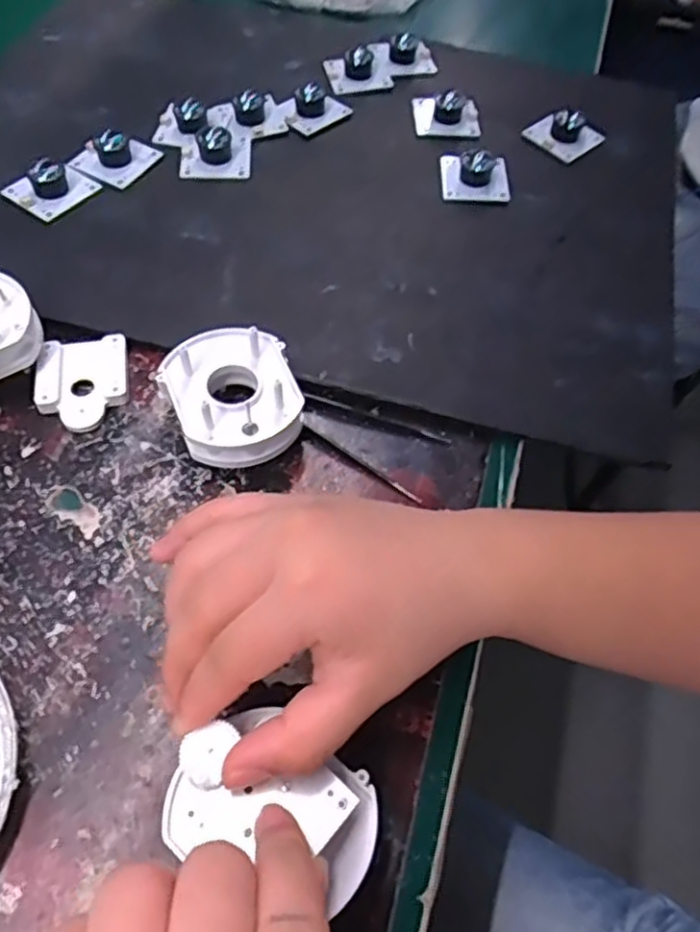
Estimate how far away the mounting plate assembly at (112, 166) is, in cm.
44.6
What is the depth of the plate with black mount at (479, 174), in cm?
45.8
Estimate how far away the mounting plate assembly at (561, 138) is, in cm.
49.3
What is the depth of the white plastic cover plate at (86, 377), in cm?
35.9
